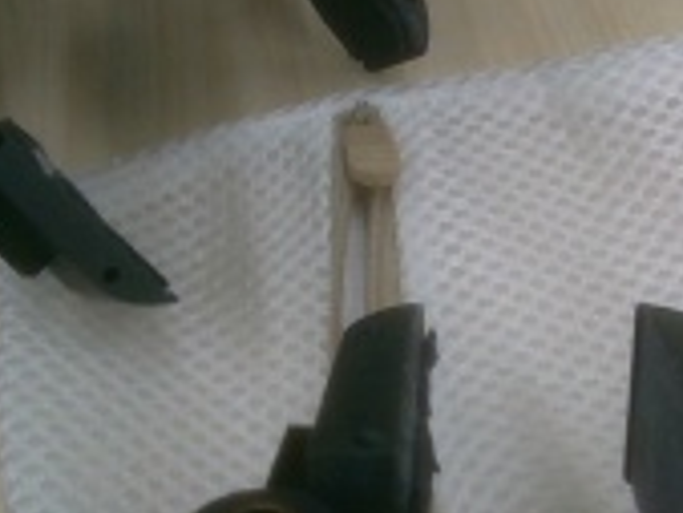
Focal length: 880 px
Question: distance camera the point at (389, 292)
Answer: about 16.5 cm

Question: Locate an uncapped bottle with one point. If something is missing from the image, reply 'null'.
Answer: null

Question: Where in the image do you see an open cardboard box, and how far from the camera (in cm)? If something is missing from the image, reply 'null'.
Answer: null

Question: Where in the image can you see the zip track? If something is missing from the image, reply 'null'.
Answer: (373, 244)

